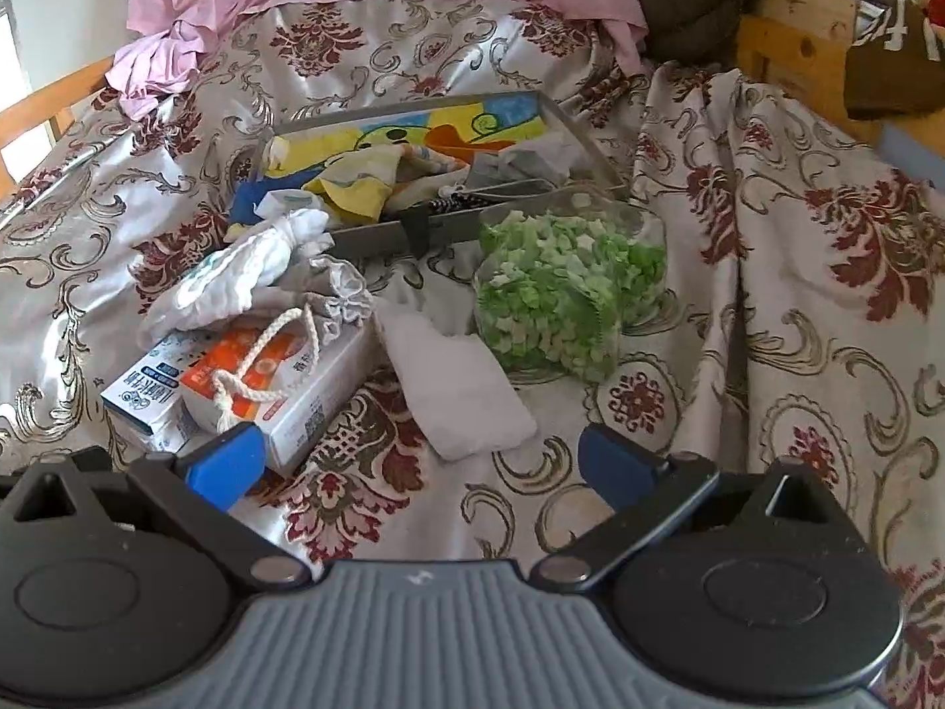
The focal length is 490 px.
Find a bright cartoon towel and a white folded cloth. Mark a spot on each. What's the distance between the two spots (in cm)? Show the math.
Bright cartoon towel: pixel (409, 132), depth ≈ 57.0 cm
White folded cloth: pixel (459, 388), depth ≈ 28.8 cm
Offset across the image ≈ 26.4 cm
Depth offset = 57.0 − 28.8 = 28.2 cm
Total distance = √(offset across the image² + depth offset²) = √(26.4² + 28.2²) = 38.6 cm
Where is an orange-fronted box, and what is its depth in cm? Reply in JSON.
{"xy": [278, 378], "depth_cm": 26.9}
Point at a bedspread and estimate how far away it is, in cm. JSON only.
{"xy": [781, 313], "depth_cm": 25.3}
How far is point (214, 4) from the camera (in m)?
0.831
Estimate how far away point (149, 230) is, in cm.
45.7
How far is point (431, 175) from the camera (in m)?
0.449
